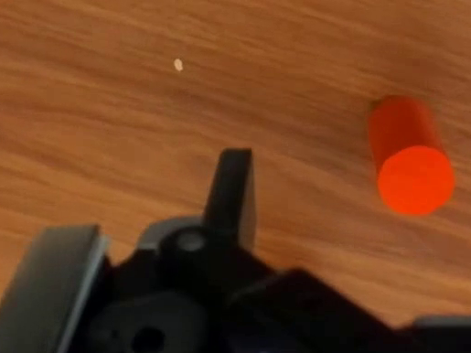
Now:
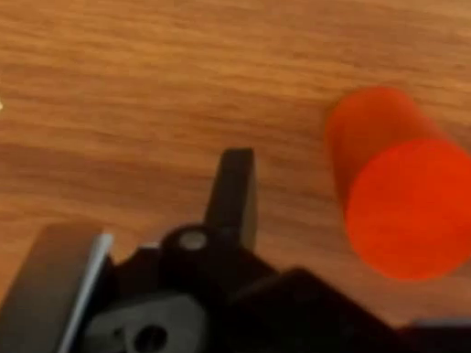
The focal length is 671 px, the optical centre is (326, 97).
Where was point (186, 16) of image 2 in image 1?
[301, 36]
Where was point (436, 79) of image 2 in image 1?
[444, 98]
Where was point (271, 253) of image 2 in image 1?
[324, 182]
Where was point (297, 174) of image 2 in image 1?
[349, 139]
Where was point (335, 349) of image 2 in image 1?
on the gripper
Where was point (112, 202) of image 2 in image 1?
[236, 135]
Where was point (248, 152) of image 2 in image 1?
on the gripper
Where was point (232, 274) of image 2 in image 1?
on the gripper
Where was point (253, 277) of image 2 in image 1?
on the gripper
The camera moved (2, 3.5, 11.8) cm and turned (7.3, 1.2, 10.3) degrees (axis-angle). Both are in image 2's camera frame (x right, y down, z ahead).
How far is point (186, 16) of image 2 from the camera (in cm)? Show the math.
Same point in image 1: (301, 36)
Lens distortion: small
With the camera's turn undone = (301, 36) rotated by (-7.3, -1.2, -10.3) degrees = (284, 128)
Disparity in y = 128 - 16 = 112 px
Pixels from centre = 128 - 97 = 31 px
Depth = (focal length * move down - pixels from centre * move ahead) / disparity = (671 * 3.5 - 31 * 11.8) / 112 = (2348.5 - 365.8) / 112 = 1982.7 / 112 = 17.7 cm
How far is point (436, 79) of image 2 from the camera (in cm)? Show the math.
Same point in image 1: (444, 98)
Lens distortion: small
With the camera's turn undone = (444, 98) rotated by (-7.3, -1.2, -10.3) degrees = (436, 163)
Disparity in y = 163 - 79 = 84 px
Pixels from centre = 163 - 97 = 66 px
Depth = (focal length * move down - pixels from centre * move ahead) / disparity = (671 * 3.5 - 66 * 11.8) / 84 = (2348.5 - 778.8) / 84 = 1569.7 / 84 = 18.7 cm
